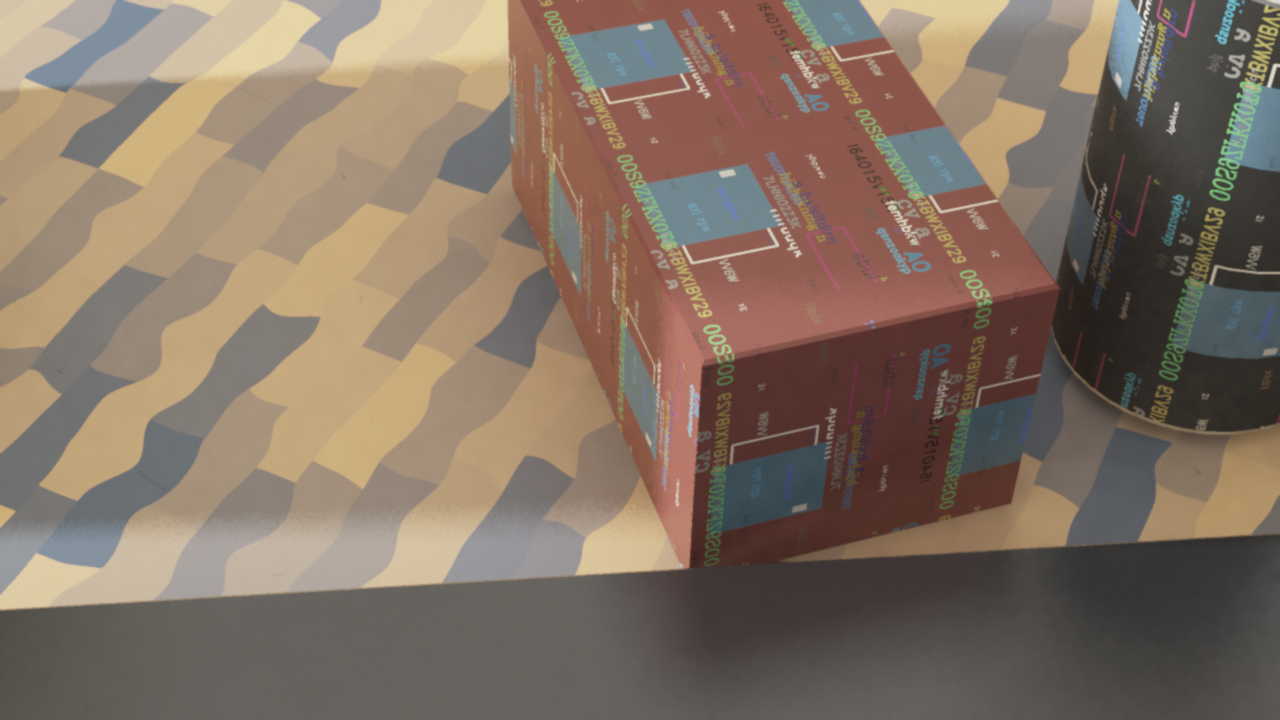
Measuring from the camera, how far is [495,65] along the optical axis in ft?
1.849

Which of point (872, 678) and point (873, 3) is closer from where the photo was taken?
point (872, 678)

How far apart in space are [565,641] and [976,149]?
0.201 m

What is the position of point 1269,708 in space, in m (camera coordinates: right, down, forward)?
(0.122, 0.068, 0.402)

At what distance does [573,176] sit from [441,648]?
0.113m

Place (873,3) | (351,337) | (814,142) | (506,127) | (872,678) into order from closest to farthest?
(872,678), (814,142), (351,337), (506,127), (873,3)

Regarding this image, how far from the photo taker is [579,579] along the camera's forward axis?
0.421 metres

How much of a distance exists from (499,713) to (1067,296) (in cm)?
16.8

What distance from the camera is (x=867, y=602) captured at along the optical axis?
0.419 m

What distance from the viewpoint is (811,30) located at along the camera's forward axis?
0.467 meters

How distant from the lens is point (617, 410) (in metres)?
0.465

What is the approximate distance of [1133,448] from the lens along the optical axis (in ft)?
1.533

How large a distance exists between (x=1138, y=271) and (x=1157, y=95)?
4.4 centimetres

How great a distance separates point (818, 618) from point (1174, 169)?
117mm

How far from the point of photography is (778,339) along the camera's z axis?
395 millimetres

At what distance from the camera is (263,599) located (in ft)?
1.363

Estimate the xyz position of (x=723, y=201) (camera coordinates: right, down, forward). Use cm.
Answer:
(1.7, -3.2, 42.4)

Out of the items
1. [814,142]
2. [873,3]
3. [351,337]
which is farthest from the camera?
[873,3]

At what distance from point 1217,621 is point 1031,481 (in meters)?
0.058

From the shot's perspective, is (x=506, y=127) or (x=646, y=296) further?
(x=506, y=127)

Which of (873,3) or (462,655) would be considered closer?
(462,655)

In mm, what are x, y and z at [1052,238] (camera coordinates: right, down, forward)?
(103, -30, 518)

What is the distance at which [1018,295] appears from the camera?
0.406m
